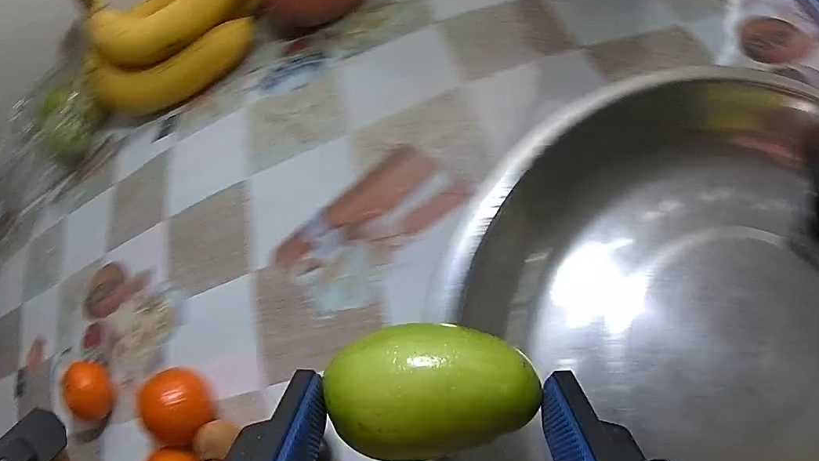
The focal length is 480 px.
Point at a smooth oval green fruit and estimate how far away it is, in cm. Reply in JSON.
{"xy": [412, 392], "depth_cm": 10.4}
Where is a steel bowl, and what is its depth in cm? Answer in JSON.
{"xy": [656, 247], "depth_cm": 18.1}
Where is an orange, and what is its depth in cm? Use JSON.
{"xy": [177, 406], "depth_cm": 18.6}
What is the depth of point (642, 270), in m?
0.179
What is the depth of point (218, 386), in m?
0.217
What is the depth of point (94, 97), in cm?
34.2
